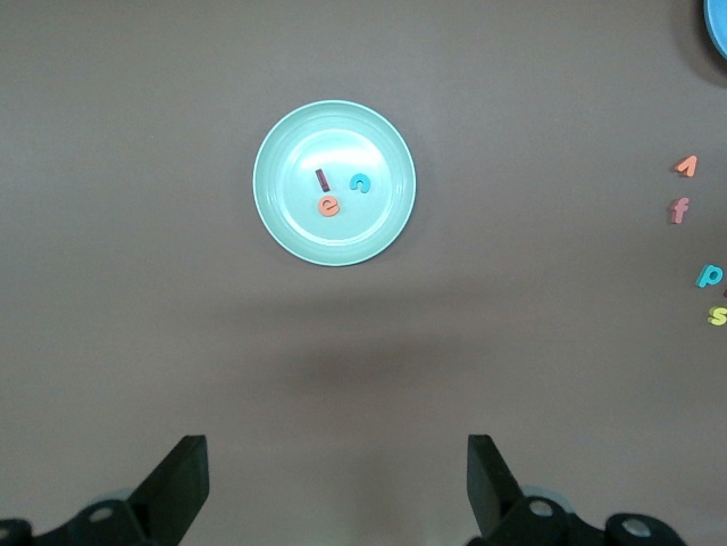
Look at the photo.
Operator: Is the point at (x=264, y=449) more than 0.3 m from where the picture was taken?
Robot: Yep
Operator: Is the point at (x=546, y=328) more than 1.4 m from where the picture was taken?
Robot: Nope
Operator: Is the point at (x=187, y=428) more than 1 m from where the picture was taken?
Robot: Nope
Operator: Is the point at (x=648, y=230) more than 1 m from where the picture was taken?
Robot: Nope
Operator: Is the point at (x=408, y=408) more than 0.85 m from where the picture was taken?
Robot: Nope
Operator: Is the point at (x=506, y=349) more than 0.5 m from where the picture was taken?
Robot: Yep
